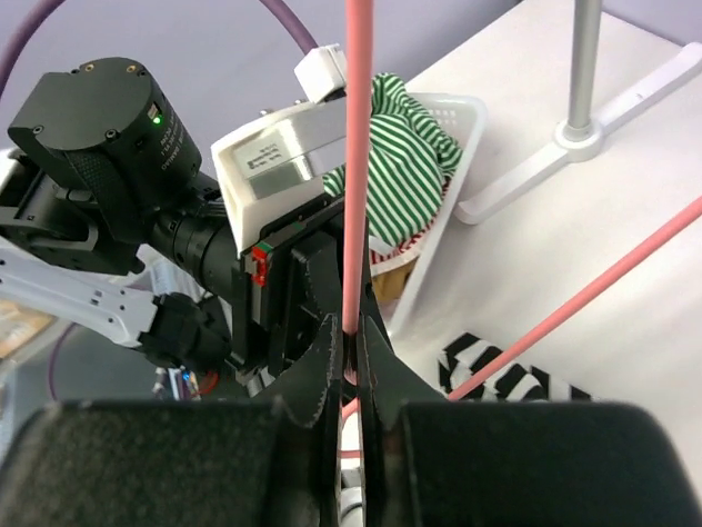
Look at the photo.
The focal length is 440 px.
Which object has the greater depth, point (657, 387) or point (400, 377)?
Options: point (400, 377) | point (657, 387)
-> point (657, 387)
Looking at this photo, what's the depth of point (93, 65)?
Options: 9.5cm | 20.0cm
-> 20.0cm
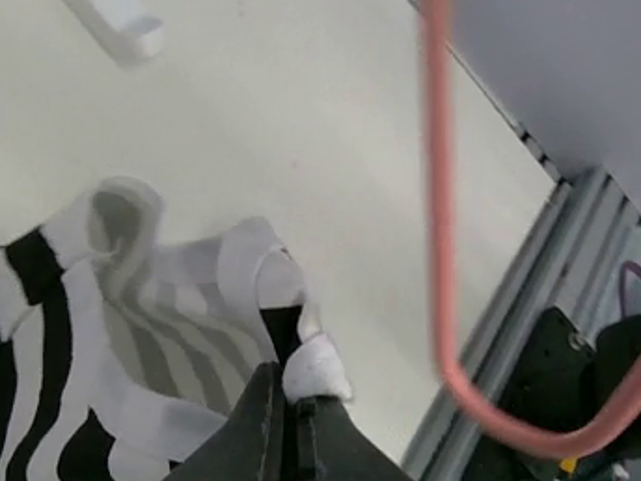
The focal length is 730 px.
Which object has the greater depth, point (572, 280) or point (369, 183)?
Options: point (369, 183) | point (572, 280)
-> point (572, 280)
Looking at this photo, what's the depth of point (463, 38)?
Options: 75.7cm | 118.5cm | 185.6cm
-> 75.7cm
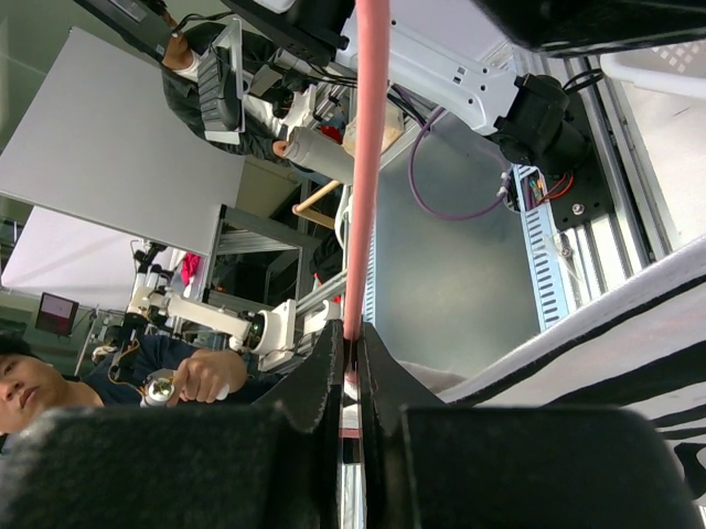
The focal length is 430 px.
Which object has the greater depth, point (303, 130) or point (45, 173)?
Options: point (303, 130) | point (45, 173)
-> point (45, 173)
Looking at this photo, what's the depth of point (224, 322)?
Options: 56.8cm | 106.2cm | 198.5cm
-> 106.2cm
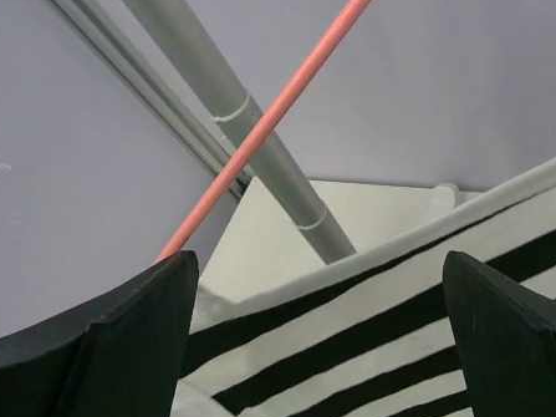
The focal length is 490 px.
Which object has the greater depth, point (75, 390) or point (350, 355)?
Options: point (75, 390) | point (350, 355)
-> point (350, 355)
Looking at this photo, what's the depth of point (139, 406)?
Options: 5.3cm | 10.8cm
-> 10.8cm
